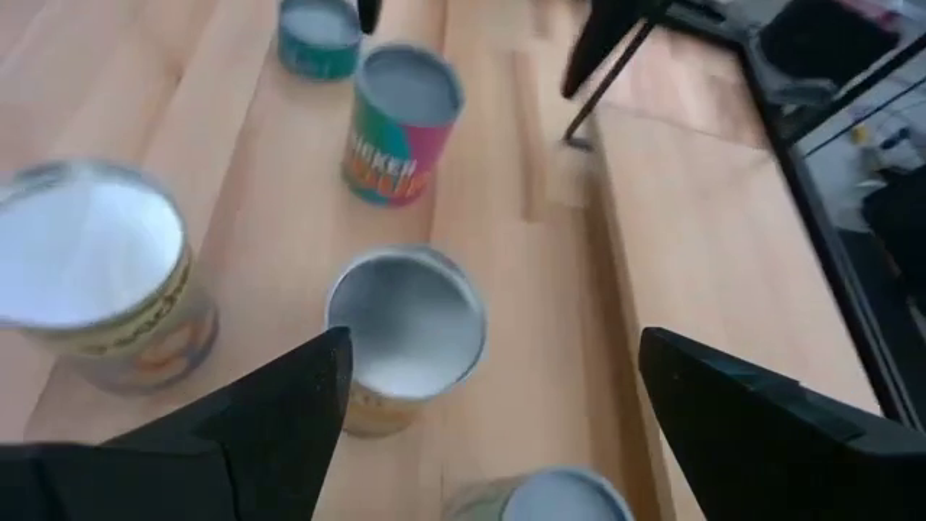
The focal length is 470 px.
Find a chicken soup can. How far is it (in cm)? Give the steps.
Location: (407, 91)
Edge pixels: (392, 205), (415, 46)
Apparent size = √((415 - 392)² + (205 - 46)²) = 161 px
Actual size ≈ 10.1 cm
Depth = focal length × actual size / apparent size = 470 × 10.1 / 161 = 29.5 cm
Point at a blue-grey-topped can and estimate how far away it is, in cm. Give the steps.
Location: (320, 35)
Edge pixels: (278, 40), (359, 40)
Apparent size = 359 - 278 = 81 px
Actual size ≈ 5.8 cm
Depth = focal length × actual size / apparent size = 470 × 5.8 / 81 = 33.7 cm
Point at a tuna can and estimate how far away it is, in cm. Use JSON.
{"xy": [104, 297], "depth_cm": 15.7}
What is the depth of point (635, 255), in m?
0.319
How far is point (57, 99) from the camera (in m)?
0.285
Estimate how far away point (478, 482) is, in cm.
26.2
